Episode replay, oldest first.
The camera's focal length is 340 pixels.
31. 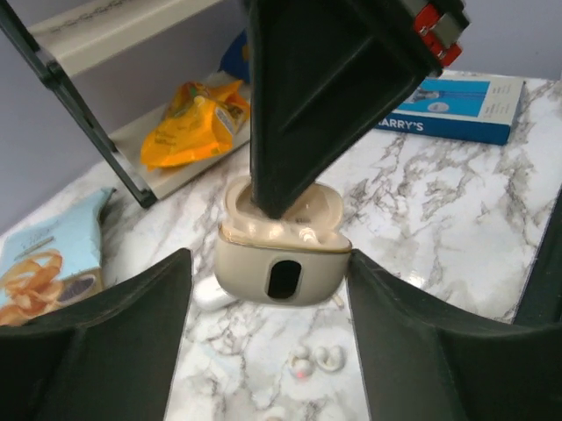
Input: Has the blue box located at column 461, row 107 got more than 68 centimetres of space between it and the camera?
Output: No.
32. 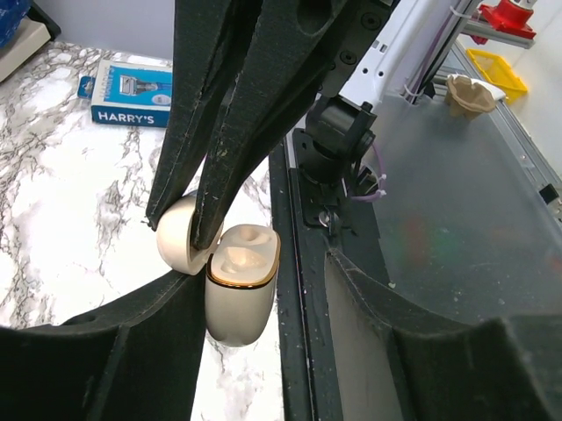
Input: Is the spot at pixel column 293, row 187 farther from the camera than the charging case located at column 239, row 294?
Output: Yes.
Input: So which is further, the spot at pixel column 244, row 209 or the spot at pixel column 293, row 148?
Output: spot at pixel column 293, row 148
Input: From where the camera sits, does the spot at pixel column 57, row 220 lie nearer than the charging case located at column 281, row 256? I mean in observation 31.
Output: No.
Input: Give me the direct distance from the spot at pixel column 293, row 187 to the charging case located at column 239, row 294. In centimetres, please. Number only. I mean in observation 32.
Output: 41.8
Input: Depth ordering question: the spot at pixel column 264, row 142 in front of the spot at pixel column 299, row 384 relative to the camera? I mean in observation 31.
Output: Yes.
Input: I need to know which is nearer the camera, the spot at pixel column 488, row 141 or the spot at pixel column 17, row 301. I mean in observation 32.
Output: spot at pixel column 17, row 301
